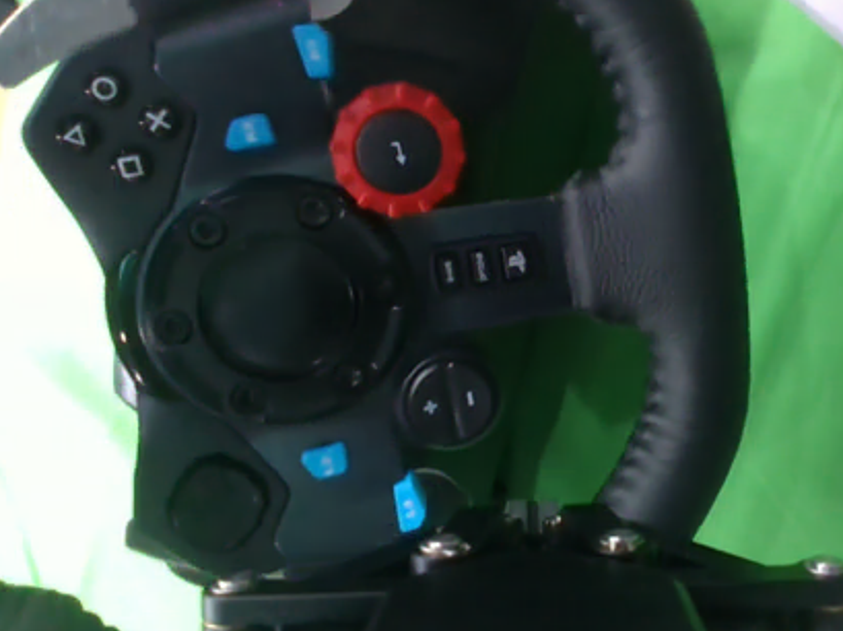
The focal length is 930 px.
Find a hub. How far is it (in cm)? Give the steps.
Location: (275, 302)
Edges: (138, 284), (404, 312)
Span in pixels = √((404 - 138)² + (312 - 284)²) = 267 px
Real span ≈ 7.1 cm
Distance from the camera = focal length × real span / span in pixels = 930 × 7.1 / 267 = 24.7 cm
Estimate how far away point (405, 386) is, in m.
0.267
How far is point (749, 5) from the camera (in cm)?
35.1
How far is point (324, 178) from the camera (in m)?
0.251
